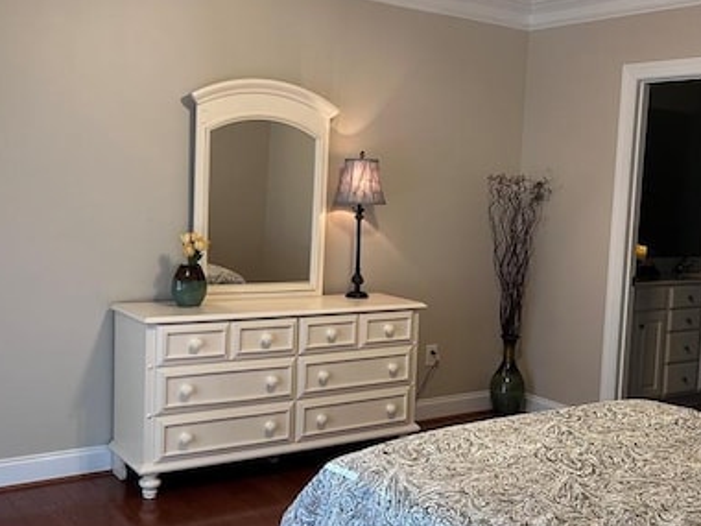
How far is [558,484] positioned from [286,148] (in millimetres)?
2542

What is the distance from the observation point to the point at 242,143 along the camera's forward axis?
13.5ft

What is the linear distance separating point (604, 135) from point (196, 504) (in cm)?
285

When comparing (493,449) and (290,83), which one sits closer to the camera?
(493,449)

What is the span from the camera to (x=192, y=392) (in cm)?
365

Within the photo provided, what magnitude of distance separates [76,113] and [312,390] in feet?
5.24

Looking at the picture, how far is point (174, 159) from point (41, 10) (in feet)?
2.66

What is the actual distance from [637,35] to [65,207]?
9.78 feet

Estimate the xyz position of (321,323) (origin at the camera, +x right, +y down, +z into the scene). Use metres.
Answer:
(-0.13, 0.28, 3.96)

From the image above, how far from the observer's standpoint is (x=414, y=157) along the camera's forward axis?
473 centimetres

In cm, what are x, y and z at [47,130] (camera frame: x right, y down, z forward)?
(-126, -55, 368)

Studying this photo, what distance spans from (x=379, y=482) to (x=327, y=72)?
8.83 feet

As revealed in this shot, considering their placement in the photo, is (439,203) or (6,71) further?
(439,203)

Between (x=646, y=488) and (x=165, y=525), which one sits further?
(x=165, y=525)

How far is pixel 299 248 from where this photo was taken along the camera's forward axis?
435 cm

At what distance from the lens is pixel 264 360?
3824mm

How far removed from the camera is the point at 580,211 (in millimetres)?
4772

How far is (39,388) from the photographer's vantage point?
12.4 ft

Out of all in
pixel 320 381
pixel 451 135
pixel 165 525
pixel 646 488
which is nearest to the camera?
pixel 646 488

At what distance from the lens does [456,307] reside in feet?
16.5

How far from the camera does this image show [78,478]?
3.86 m

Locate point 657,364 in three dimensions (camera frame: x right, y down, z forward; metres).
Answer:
(2.00, 0.66, 5.36)

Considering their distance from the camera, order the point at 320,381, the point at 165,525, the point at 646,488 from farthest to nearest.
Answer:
the point at 320,381
the point at 165,525
the point at 646,488
